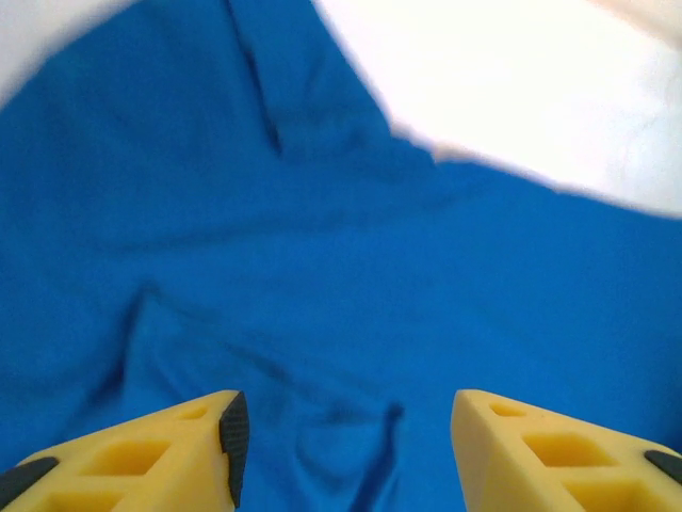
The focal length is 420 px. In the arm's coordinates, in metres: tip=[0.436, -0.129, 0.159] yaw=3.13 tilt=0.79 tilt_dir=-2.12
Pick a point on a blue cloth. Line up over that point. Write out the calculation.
Blue cloth: pixel (221, 223)
Spot straight below the gripper: (229, 374)
Offset right in the picture ≈ -0.009 m
Offset up in the picture ≈ 0.077 m
Picture right, in the arm's axes = (cos(yaw), sin(yaw)) = (cos(3.13), sin(3.13)) = (-1.000, 0.012)
Picture up, in the arm's axes = (-sin(yaw), cos(yaw)) = (-0.012, -1.000)
Move = offset right × picture right + offset up × picture up = -0.009 × (-1.000, 0.012) + 0.077 × (-0.012, -1.000) = (0.008, -0.077) m
Goal = tip + move = (0.436, -0.129) + (0.008, -0.077) = (0.444, -0.206) m
Length of the move = √(0.008² + (-0.077)²) = 0.077 m
Lined up before the move (within 0.02 m)? 0.077 ≥ 0.02, so no
